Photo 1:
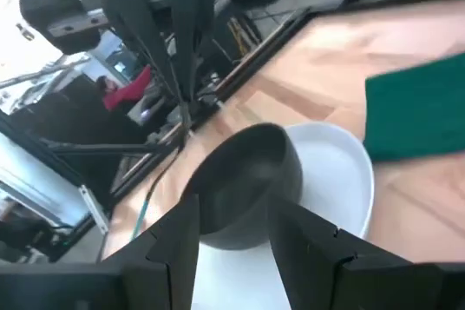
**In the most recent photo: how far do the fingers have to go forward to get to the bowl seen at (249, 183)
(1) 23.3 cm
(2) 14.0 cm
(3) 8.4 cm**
1

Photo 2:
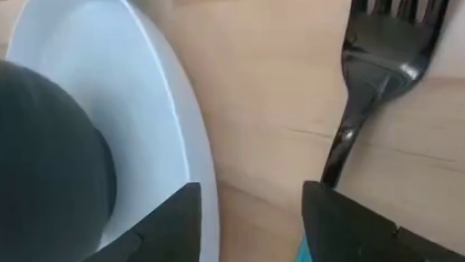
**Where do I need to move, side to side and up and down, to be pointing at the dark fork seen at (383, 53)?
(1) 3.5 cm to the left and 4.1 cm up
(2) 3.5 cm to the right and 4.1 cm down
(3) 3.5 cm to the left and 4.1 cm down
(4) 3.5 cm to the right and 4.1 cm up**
4

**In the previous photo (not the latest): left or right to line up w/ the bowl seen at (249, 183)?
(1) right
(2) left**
1

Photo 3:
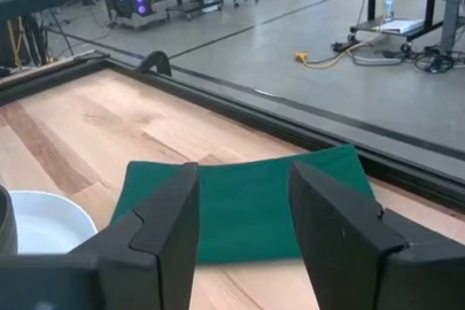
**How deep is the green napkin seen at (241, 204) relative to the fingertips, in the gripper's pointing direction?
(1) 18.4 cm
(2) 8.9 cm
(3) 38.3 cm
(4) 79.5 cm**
1

